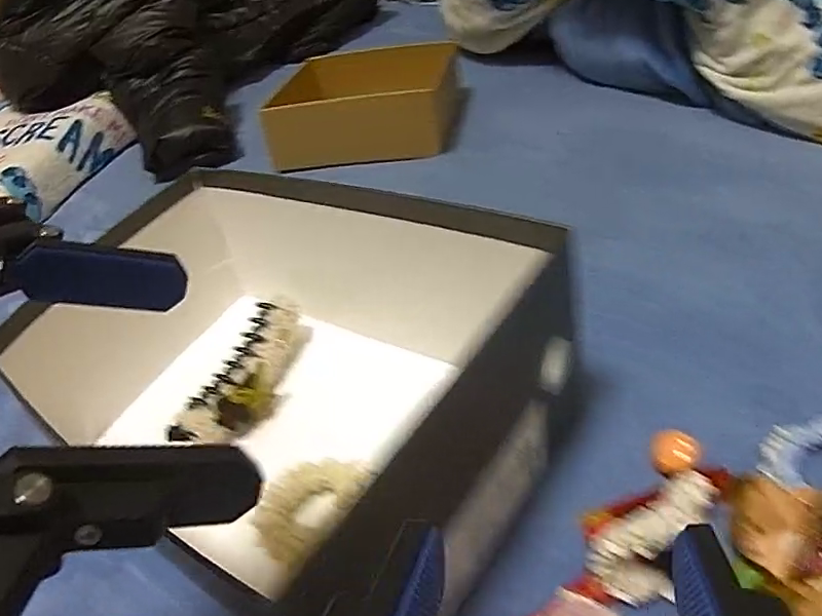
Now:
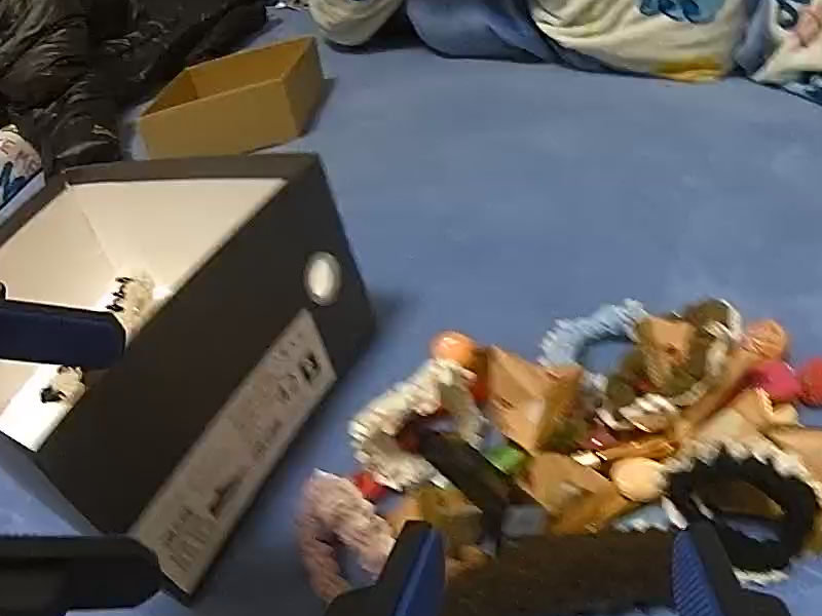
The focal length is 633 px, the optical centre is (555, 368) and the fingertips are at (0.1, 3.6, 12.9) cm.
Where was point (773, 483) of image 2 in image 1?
out of view
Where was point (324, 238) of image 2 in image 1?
[562, 320]
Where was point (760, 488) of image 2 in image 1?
out of view
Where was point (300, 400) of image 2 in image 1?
[517, 495]
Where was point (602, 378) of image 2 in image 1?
out of view
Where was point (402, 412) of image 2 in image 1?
[660, 534]
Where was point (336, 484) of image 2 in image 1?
[577, 602]
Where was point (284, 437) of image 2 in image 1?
[496, 535]
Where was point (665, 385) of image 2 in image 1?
out of view
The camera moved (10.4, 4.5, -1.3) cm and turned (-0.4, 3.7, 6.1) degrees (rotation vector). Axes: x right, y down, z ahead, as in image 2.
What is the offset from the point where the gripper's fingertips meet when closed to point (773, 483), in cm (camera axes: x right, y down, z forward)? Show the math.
Same point in image 1: out of view, so can't triangulate
Estimated depth ≈ 22.6 cm
Right of the camera ≈ 8.2 cm
Down from the camera ≈ 4.3 cm
From the fingertips = (right, down, depth) - fingertips = (8.2, 4.3, 22.6) - (0.1, 3.6, 12.9) = (8.1, 0.7, 9.7) cm
Is that point where the fingertips would close? no
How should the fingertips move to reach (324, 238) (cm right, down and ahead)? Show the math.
Same point in image 1: (562, 320)
Lens distortion: too large to triangulate
Estimated depth ≈ 31.2 cm
Right of the camera ≈ -12.2 cm
Down from the camera ≈ -6.8 cm
From the fingertips = (right, down, depth) - fingertips = (-12.2, -6.8, 31.2) - (0.1, 3.6, 12.9) = (-12.3, -10.4, 18.3) cm
Is that point where the fingertips would close? no
